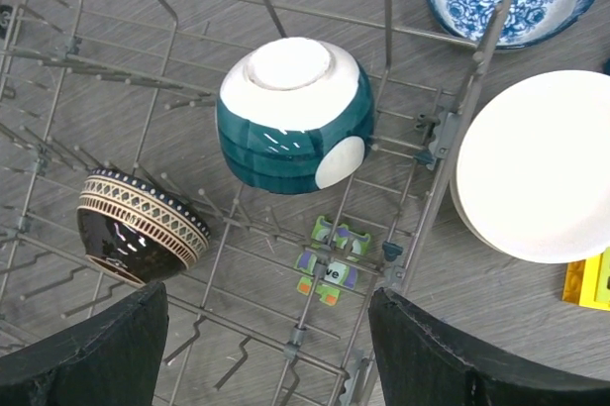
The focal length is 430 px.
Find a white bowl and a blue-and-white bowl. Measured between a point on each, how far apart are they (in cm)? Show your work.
White bowl: at (559, 178), depth ≈ 25.9 cm
Blue-and-white bowl: at (294, 99), depth ≈ 25.4 cm
Gap across the image ≈ 16.8 cm
Depth gap = 25.9 − 25.4 = 0.5 cm
Total distance = √(gap across the image² + depth gap²) = √(16.8² + 0.5²) = 16.8 cm
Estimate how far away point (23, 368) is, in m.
0.075
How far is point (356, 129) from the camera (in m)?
0.268
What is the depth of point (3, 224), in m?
0.485
